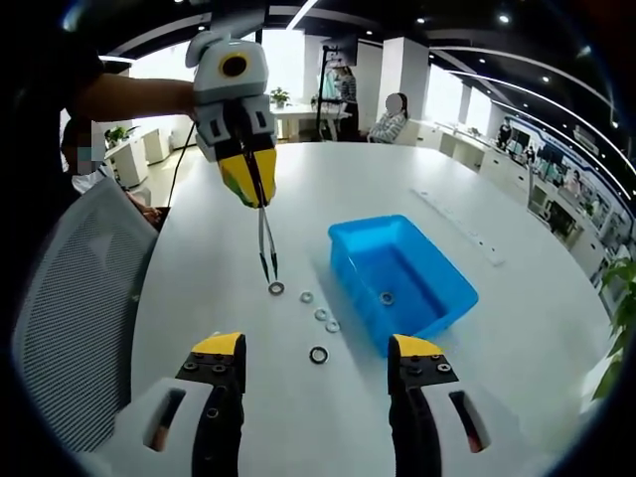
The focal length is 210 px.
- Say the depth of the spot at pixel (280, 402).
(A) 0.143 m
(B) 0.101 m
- A
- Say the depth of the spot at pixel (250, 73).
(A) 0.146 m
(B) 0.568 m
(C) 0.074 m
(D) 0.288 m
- A
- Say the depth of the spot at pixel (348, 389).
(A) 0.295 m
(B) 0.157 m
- B
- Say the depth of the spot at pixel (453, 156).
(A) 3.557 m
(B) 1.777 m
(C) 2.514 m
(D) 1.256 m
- C
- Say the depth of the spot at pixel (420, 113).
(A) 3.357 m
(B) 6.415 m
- A
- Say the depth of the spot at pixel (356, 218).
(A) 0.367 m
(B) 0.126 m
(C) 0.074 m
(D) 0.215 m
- A
